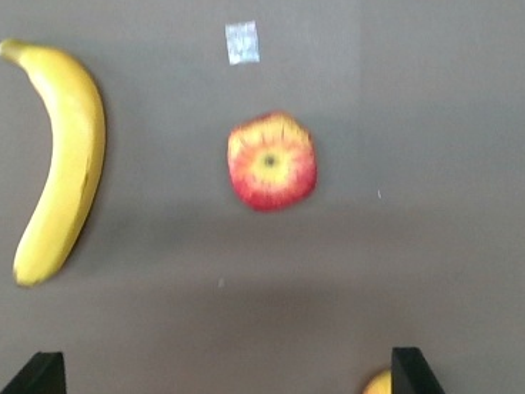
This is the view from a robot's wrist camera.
> To put a marker next to the banana on the side farthest from the apple, should it go on the right or left of the banana in the photo?
Left
> If we want the apple and the banana less likely to touch, which way should the banana be nudged sideways in the picture, left or right?
Left
